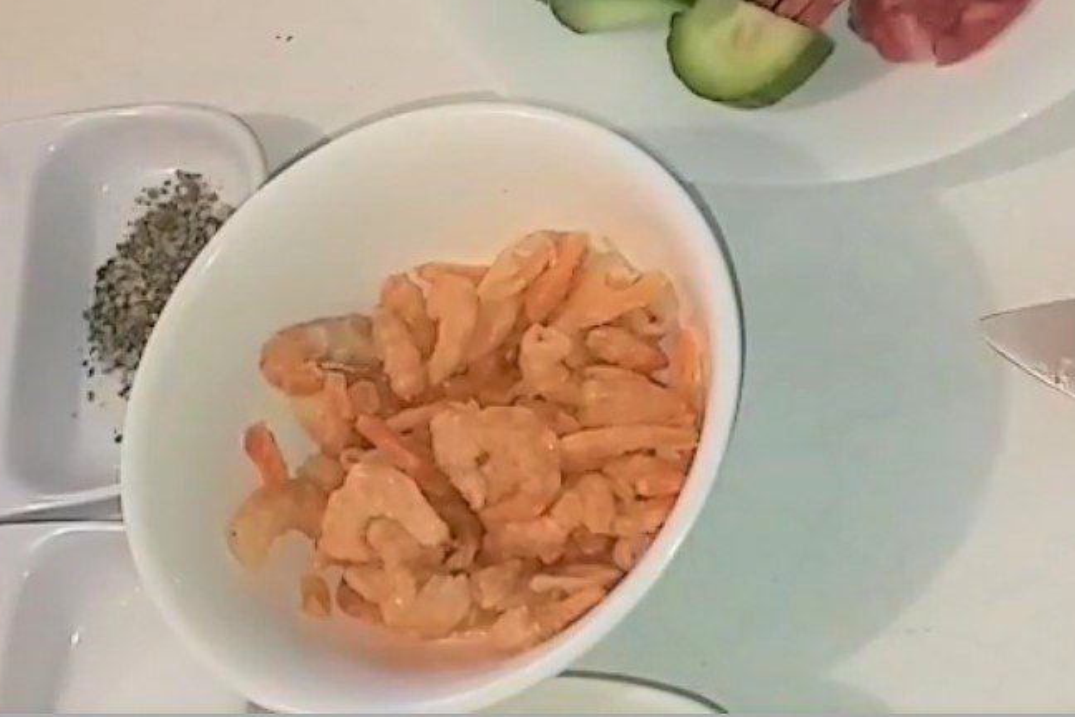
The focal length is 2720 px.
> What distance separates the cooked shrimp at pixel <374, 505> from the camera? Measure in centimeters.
63 cm
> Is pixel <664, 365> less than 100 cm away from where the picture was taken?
yes
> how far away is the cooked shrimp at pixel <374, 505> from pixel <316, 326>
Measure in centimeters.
6 cm
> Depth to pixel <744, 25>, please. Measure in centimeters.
69 cm
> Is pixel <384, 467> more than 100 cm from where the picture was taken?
no
